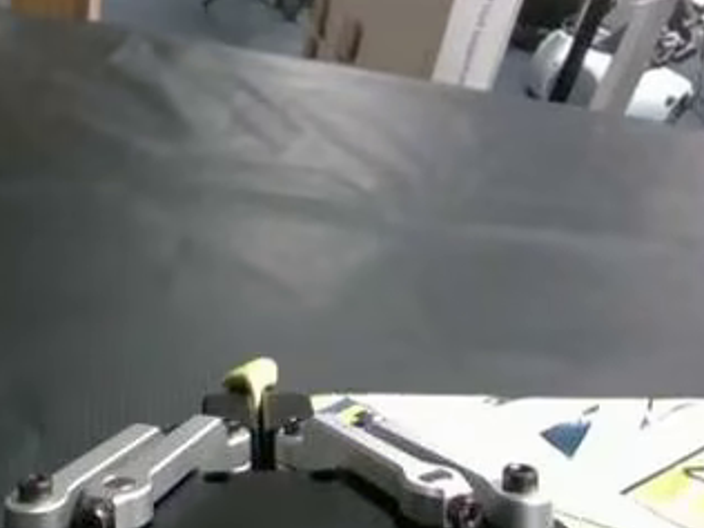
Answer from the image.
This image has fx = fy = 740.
1. Do you think the spot at pixel (x=393, y=194) or the spot at pixel (x=16, y=143) is closer to the camera?
(A) the spot at pixel (x=393, y=194)
(B) the spot at pixel (x=16, y=143)
B
2. Let me know the depth of the spot at pixel (x=460, y=1).
(A) 264.6 cm
(B) 174.1 cm
(C) 402.0 cm
(D) 114.6 cm
D
3. Determine whether the spot at pixel (x=214, y=181) is positioned at a distance of less than 18 cm from the camera.
(A) Yes
(B) No
B
4. Can you measure the spot at pixel (x=16, y=143) to the spot at pixel (x=321, y=346)?
(A) 8.5 cm
(B) 18.2 cm
B
5. how far between the spot at pixel (x=433, y=96) and the spot at pixel (x=214, y=181)
(A) 9.8 cm
(B) 21.7 cm
(C) 14.6 cm
B
